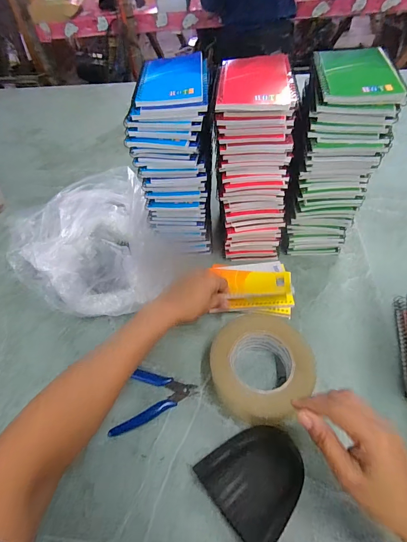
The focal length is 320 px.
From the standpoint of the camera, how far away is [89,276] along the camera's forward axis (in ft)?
1.63

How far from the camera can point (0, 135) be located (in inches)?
33.80

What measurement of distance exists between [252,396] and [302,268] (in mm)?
246

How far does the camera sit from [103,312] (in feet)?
1.52

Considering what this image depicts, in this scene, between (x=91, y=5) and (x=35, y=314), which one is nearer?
(x=35, y=314)

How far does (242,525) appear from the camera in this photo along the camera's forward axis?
0.36 m

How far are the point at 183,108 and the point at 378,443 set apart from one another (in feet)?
1.25

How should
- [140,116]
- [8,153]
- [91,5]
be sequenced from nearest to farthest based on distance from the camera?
[140,116] → [8,153] → [91,5]

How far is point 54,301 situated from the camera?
1.726 feet

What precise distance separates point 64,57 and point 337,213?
2.01 meters

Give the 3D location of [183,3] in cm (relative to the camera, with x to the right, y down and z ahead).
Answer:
(-10.6, -141.9, 157.3)

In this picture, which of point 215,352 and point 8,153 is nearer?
point 215,352

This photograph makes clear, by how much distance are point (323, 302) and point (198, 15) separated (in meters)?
1.78

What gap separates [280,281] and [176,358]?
0.644ft

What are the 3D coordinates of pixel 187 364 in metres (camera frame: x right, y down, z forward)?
(-0.024, 0.134, 0.466)

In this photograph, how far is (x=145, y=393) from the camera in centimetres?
44.5

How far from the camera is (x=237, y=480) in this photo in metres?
0.38

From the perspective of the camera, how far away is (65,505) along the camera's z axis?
37.6 cm

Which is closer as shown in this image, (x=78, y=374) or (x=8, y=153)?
(x=78, y=374)

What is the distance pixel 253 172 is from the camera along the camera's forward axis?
1.405ft

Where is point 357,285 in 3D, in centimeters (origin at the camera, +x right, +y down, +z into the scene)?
(24.7, 2.2, 52.6)

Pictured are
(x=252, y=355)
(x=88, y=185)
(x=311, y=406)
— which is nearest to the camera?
(x=311, y=406)

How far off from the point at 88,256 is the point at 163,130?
236 mm
